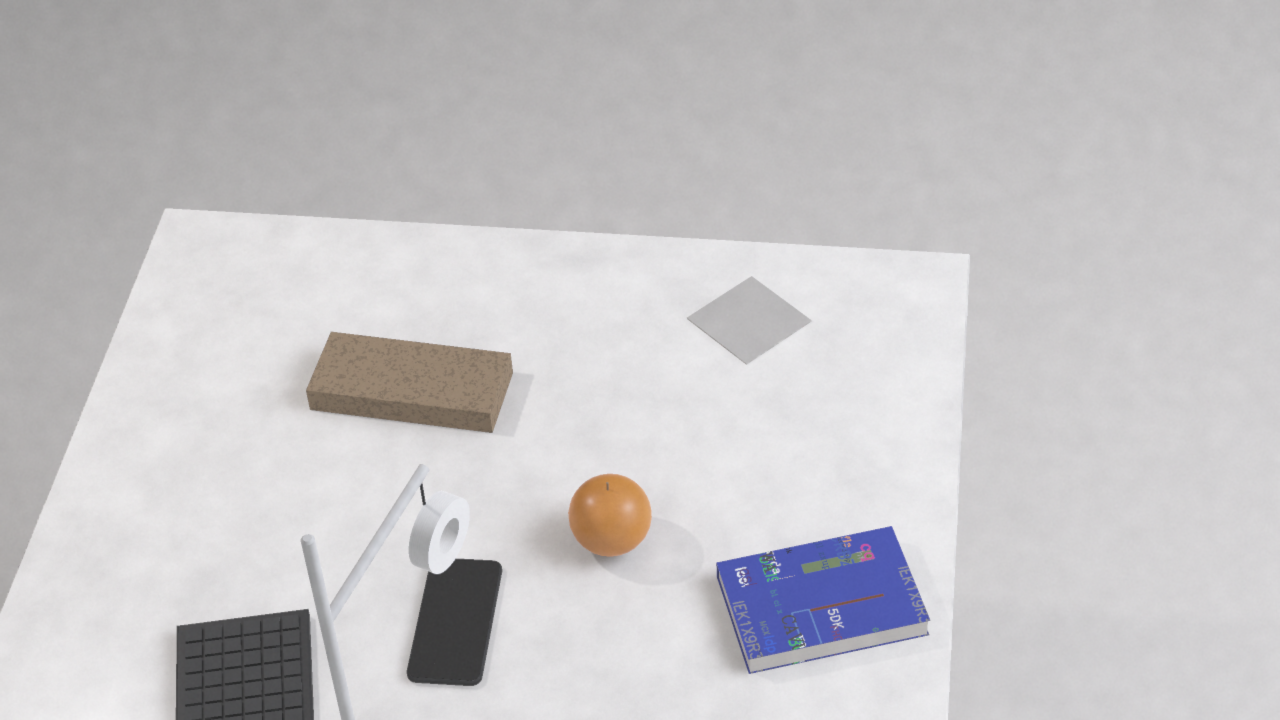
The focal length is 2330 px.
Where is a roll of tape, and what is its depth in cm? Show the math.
Position in the image: (439, 532)
Opposite edges: (424, 569), (453, 495)
Apparent size = √((453 - 424)² + (569 - 495)²) = 79 px
True size ≈ 6.6 cm
Distance from the camera = focal length × true size / apparent size = 2330 × 6.6 / 79 = 194.7 cm
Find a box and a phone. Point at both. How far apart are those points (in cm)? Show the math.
Box: pixel (410, 382), depth ≈ 248.8 cm
Phone: pixel (455, 624), depth ≈ 228.6 cm
Difference in the image plane ≈ 24.4 cm
Depth difference = 248.8 - 228.6 = 20.2 cm
Total distance = √(difference in the image plane² + depth difference²) = √(24.4² + 20.2²) = 31.7 cm
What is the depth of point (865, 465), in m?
2.420
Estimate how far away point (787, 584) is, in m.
2.284
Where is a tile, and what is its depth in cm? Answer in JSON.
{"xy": [749, 320], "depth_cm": 257.5}
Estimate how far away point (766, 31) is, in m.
4.434
